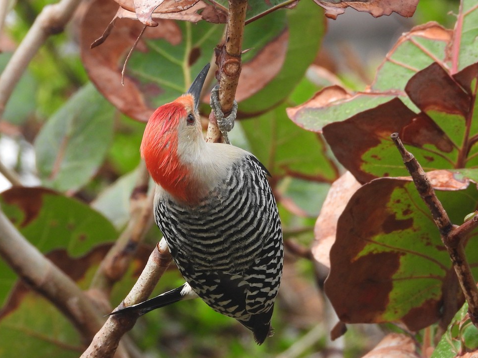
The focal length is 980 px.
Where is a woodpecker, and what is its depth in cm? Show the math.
Position in the image: (214, 217)
Endpoints: (173, 102), (259, 343)
Size in pixels = √((259 − 173)² + (343 − 102)²) = 256 px
Physical size ≈ 17.8 cm
Distance = focal length × physical size / size in pixels = 980 × 17.8 / 256 = 68.1 cm
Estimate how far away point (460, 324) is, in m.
0.545
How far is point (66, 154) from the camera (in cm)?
86.9
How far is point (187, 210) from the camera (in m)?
0.684
